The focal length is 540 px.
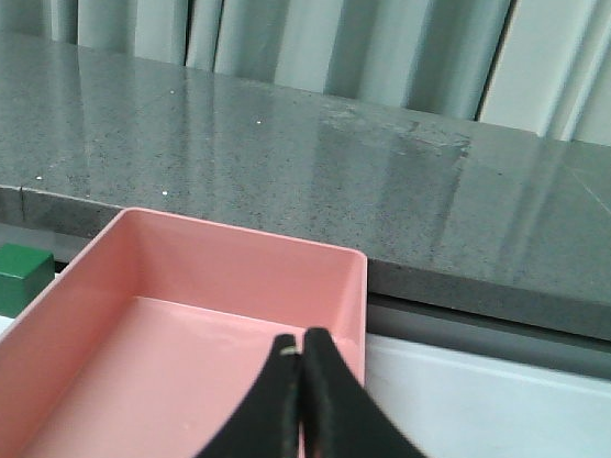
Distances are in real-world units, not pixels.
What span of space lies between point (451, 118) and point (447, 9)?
0.207m

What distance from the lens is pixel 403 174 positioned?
0.774m

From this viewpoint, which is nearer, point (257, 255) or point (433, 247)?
point (257, 255)

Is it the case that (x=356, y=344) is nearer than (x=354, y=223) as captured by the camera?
Yes

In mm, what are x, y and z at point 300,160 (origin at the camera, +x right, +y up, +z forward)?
(-7, 94, 746)

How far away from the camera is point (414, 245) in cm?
58.0

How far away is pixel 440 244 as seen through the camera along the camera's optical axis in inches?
23.36

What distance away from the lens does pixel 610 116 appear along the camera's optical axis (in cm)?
109.2

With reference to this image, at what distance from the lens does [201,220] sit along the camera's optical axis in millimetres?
522

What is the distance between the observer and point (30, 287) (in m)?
0.503

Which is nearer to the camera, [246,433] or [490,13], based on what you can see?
[246,433]

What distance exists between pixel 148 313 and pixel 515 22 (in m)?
0.862

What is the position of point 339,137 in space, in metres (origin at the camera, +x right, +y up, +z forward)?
(0.054, 0.147, 0.871)

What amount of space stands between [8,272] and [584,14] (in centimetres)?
101.1

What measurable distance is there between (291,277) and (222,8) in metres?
0.729

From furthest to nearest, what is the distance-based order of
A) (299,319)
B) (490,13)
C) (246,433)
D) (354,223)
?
(490,13) > (354,223) > (299,319) > (246,433)

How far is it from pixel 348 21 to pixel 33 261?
2.559ft

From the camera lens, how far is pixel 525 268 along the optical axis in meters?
0.579

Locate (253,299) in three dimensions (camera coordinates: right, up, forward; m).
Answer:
(-0.053, -0.072, 0.554)

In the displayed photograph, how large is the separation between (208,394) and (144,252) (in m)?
0.160

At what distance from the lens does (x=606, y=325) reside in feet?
1.814

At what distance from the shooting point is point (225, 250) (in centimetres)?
53.0

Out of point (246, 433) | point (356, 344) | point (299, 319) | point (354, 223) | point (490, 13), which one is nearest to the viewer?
point (246, 433)
